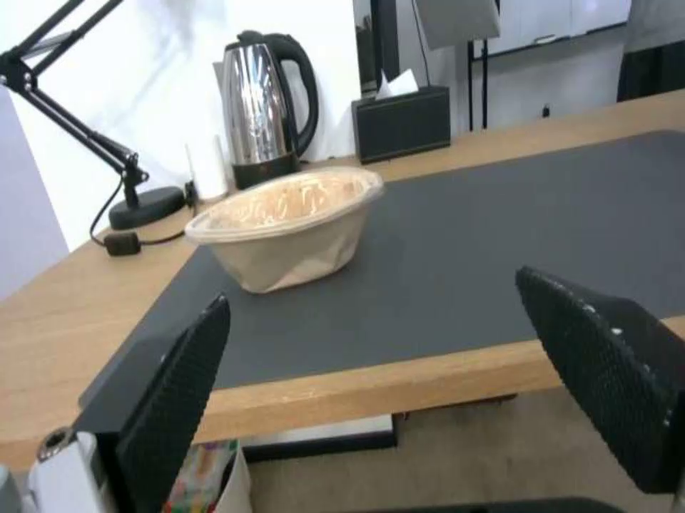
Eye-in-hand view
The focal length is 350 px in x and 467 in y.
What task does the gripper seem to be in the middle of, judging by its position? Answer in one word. Grasping
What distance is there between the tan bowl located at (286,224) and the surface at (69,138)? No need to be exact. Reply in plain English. Straight-line distance, the tan bowl located at (286,224) to the surface at (69,138): 881 millimetres.
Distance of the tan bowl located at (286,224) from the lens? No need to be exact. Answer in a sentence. The distance between the lens and the tan bowl located at (286,224) is 303 millimetres.
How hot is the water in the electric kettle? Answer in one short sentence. The photo can't show the water's temperature, so I can't tell.
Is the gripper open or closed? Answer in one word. Open
